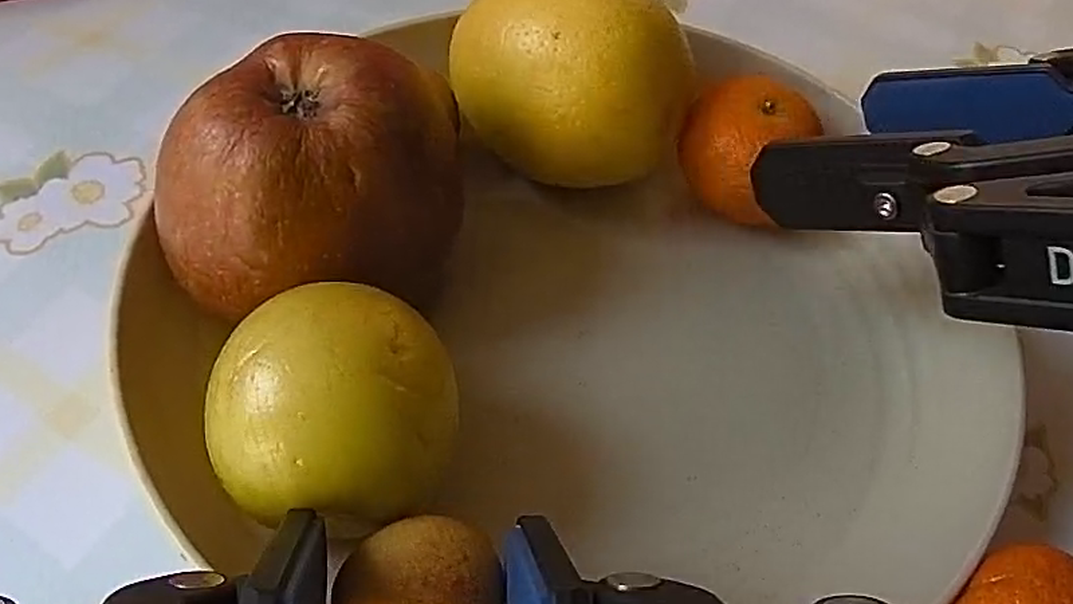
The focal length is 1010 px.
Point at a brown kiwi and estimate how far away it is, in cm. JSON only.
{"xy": [415, 599], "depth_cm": 14.3}
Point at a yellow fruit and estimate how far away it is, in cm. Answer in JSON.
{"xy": [572, 66], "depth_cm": 21.4}
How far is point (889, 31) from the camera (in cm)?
30.9
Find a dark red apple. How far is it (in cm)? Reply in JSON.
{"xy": [310, 163], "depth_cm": 18.3}
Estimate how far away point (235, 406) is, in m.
0.165
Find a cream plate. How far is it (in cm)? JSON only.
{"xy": [750, 418], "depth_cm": 20.5}
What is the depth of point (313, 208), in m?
0.183
